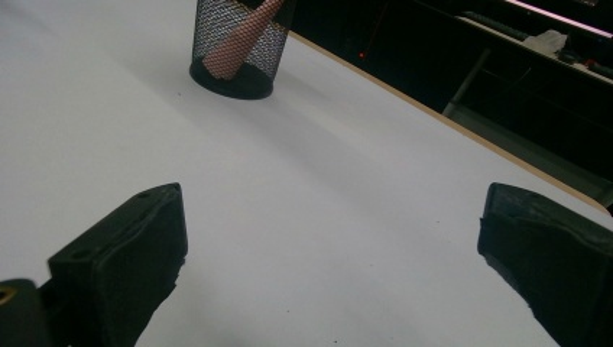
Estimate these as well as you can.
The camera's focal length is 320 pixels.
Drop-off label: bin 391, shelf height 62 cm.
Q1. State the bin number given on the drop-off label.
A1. The drop-off label gives bin 391.

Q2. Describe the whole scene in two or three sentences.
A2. A pale tabletop fills most of the view, with a black mesh holder near the top containing a long pinkish item. Two dark gripper fingers reach in from the left and right edges. Beyond the table's tan edge, the background is dark, with some clutter and a pinkish strip of light at the upper right.

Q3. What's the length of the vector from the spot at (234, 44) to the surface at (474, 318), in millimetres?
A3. 260 mm

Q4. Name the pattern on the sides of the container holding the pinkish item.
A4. Open wire mesh

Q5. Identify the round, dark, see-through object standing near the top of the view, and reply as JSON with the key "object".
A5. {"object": "mesh cup"}

